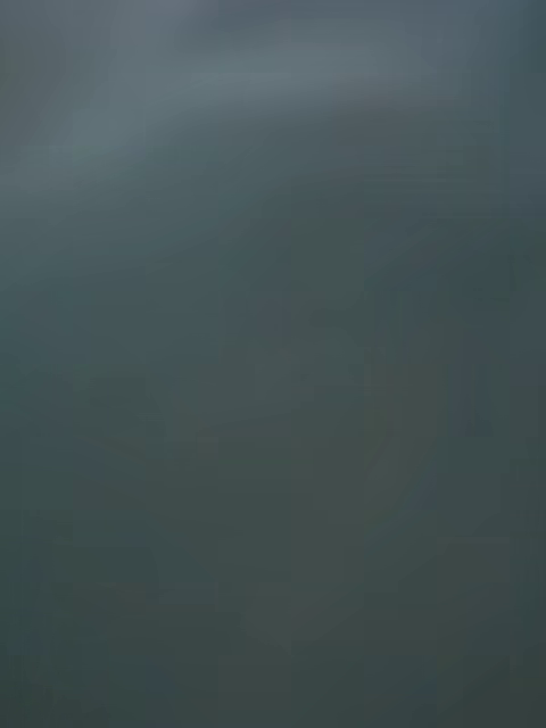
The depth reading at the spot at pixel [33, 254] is 9.5cm.
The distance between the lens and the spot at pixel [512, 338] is 9.6cm.
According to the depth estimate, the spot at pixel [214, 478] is 10.1cm from the camera.
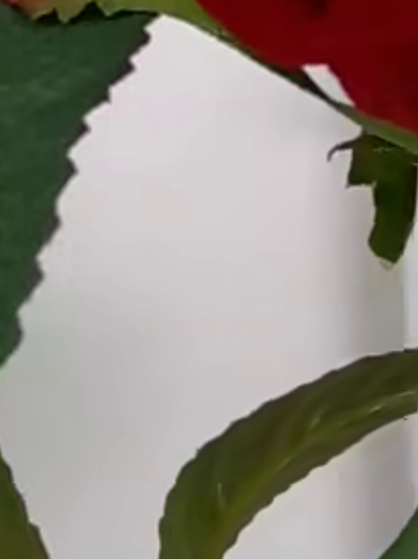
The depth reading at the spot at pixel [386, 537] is 31.5cm.
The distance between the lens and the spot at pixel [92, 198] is 32.5cm.
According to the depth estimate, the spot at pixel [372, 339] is 31.1cm from the camera.
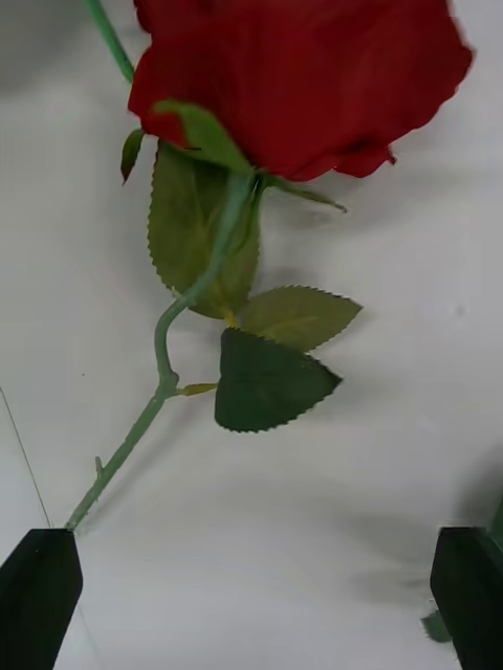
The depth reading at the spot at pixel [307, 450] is 19.1cm.
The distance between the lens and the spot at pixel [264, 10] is 8.5cm.
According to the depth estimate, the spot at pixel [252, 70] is 9.2cm from the camera.
